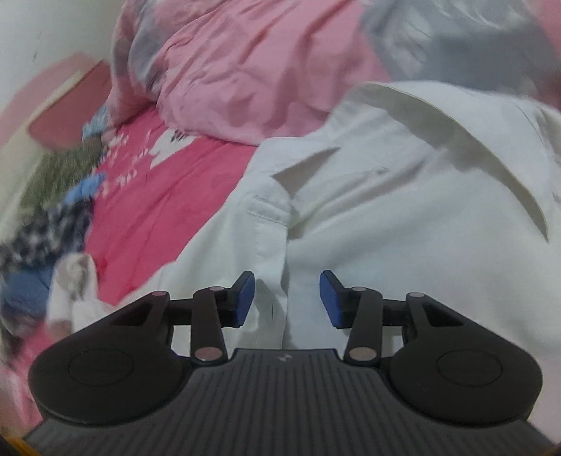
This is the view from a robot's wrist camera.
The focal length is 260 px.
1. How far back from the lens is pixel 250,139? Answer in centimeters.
27.5 cm
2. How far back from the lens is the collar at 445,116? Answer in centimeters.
13.5 cm
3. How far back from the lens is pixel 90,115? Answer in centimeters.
89.3 cm
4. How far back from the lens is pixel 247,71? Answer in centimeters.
26.2 cm
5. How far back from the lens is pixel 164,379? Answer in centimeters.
4.3 cm
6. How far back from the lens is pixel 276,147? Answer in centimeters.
20.5 cm
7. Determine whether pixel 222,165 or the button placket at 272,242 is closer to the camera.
The button placket at 272,242
